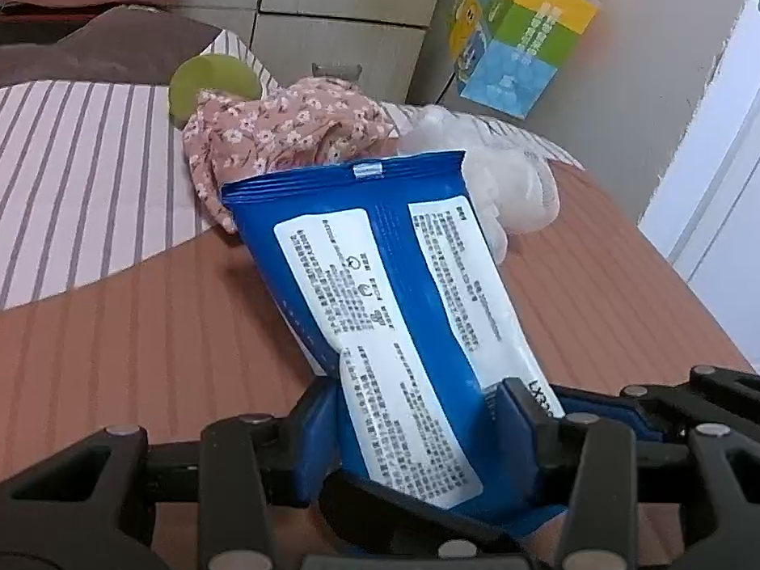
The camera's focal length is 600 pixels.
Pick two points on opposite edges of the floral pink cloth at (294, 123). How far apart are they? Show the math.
True size ~ 7.7 cm
Endpoints: (191, 174), (358, 92)
Size in the image = sqrt((358 - 191)**2 + (174 - 92)**2) = 186 px
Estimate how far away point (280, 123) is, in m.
0.221
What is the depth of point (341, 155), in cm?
23.1
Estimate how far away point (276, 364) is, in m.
0.193
